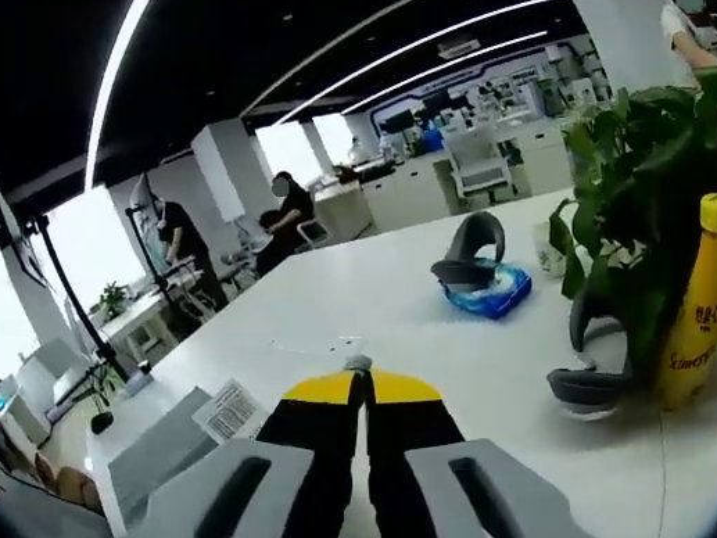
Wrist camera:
> How far is the towel at x=165, y=451 to the spot at x=502, y=86, in metres? Digits only.
6.55
> Which is nearer in depth, the towel at x=165, y=451 or the spot at x=266, y=142?
towel at x=165, y=451
> Checking: how far is the spot at x=382, y=208 from my camera right now, in metres? Digits only.
2.87
> Straight-line distance, the spot at x=382, y=208 to the white table at x=448, y=361, in metres? Digits only.
2.58
